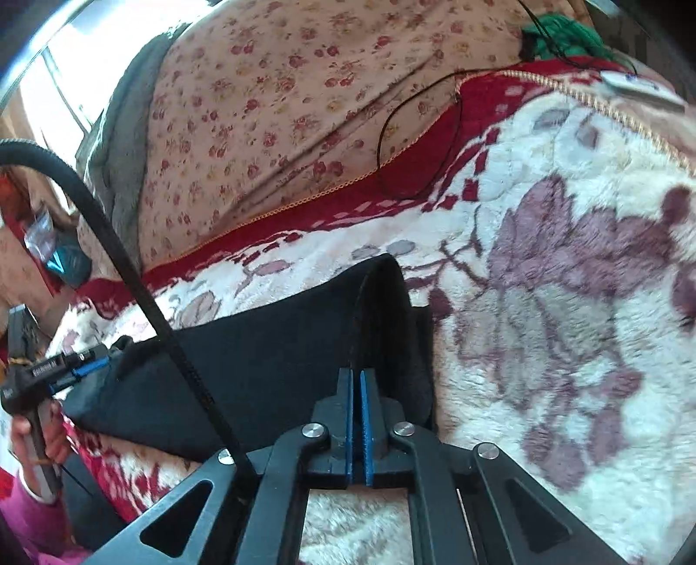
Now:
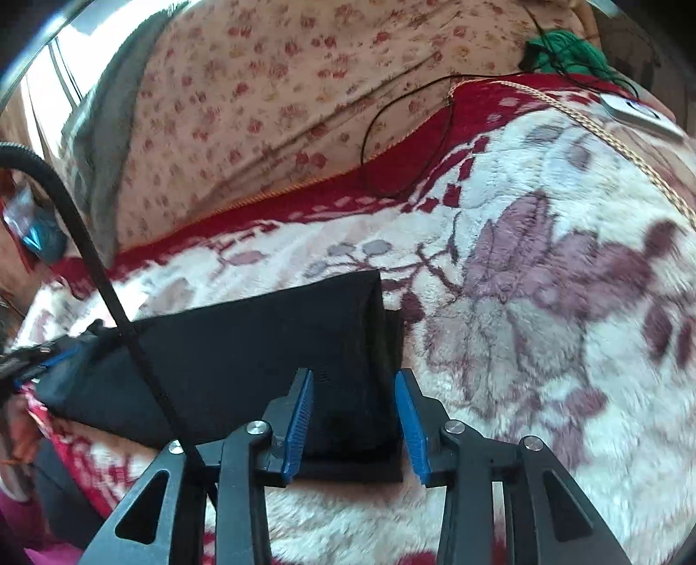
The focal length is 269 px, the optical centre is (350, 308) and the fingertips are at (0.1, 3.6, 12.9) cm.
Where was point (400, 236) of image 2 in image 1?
[423, 235]
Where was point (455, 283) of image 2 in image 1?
[481, 276]
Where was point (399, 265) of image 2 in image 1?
[424, 263]
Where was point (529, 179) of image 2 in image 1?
[543, 164]
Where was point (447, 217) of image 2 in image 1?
[468, 212]
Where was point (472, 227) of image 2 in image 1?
[493, 218]
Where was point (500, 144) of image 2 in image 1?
[511, 133]
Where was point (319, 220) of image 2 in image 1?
[342, 226]
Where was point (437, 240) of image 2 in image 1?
[460, 236]
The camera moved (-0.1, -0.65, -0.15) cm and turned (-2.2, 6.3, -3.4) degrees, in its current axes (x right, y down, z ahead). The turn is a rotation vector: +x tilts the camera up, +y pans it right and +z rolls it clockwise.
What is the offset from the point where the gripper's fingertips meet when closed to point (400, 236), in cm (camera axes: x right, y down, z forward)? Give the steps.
Same point in image 1: (423, 235)
Lens distortion: small
Without the rotation = (423, 235) rotated by (2.2, -6.3, 3.4) degrees = (397, 229)
Parallax in y = 229 − 236 = -7 px, too small to triangulate
Estimated depth ≈ 23.7 cm
Right of the camera ≈ 4.6 cm
Down from the camera ≈ -6.6 cm
Offset = (right, down, depth) − fingertips = (4.6, -6.6, 23.7) − (0.1, 3.6, 12.9) = (4.5, -10.2, 10.8) cm
If I closed now, would that point be between the fingertips? no
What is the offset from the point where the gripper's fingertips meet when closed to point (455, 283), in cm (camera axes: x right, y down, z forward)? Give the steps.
Same point in image 1: (481, 276)
Lens distortion: small
Without the rotation = (481, 276) rotated by (2.2, -6.3, 3.4) degrees = (449, 274)
Parallax in y = 274 − 283 = -9 px, too small to triangulate
Estimated depth ≈ 18.4 cm
Right of the camera ≈ 7.6 cm
Down from the camera ≈ -1.8 cm
Offset = (right, down, depth) − fingertips = (7.6, -1.8, 18.4) − (0.1, 3.6, 12.9) = (7.5, -5.4, 5.5) cm
If I closed now, would that point be between the fingertips? no
